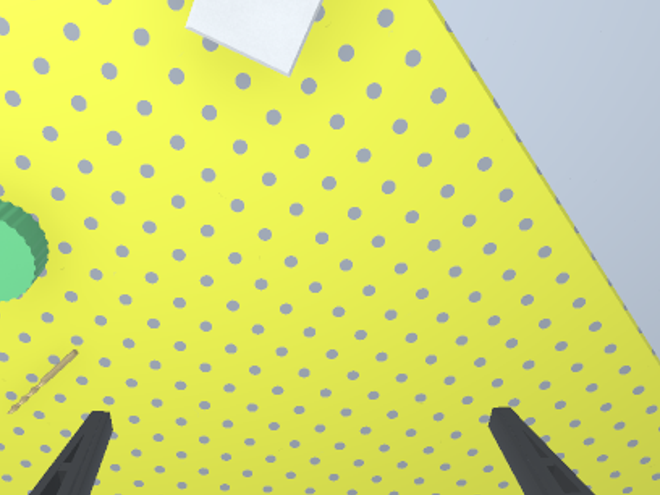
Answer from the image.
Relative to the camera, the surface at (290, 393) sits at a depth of 30.4 centimeters.
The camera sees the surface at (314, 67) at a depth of 22.9 centimeters.
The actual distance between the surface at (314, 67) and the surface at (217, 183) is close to 6.7 centimeters.
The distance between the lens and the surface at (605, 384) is 32.4 centimeters.
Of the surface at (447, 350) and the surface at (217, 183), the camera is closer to the surface at (217, 183).
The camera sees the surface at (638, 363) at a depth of 31.9 centimeters.
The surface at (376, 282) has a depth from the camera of 27.8 centimeters.
